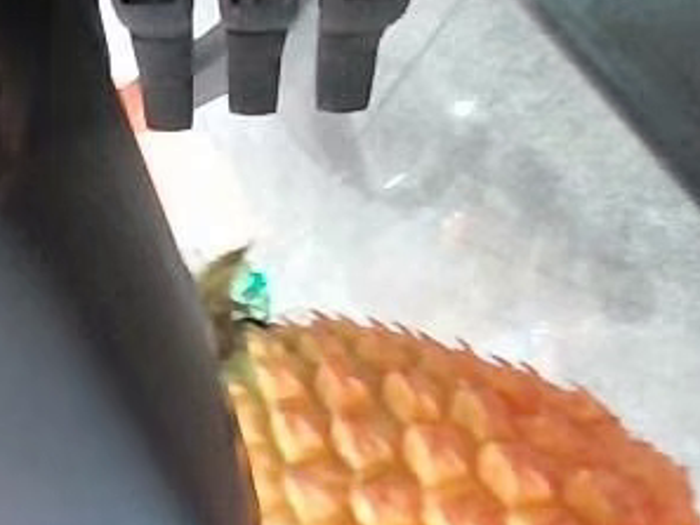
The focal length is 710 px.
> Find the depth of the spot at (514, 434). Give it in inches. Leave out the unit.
7.5
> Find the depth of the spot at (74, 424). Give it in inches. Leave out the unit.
2.7
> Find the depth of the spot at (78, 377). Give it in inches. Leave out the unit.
2.6
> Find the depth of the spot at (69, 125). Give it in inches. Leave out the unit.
2.2
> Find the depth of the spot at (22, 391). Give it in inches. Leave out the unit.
2.5
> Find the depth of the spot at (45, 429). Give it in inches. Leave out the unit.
2.6
